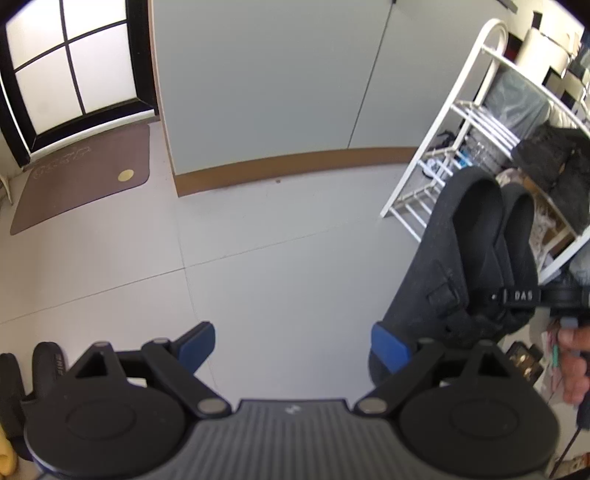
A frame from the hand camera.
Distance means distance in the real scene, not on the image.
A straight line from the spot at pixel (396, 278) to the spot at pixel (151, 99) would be 106.3 centimetres long.
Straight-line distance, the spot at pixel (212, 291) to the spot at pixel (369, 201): 51.5 centimetres.
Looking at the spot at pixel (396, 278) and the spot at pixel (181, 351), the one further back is the spot at pixel (396, 278).
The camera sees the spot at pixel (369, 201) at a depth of 78.0 centimetres.
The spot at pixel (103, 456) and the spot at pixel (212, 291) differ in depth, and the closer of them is the spot at pixel (103, 456).
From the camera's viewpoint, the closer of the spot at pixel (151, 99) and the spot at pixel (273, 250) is the spot at pixel (273, 250).
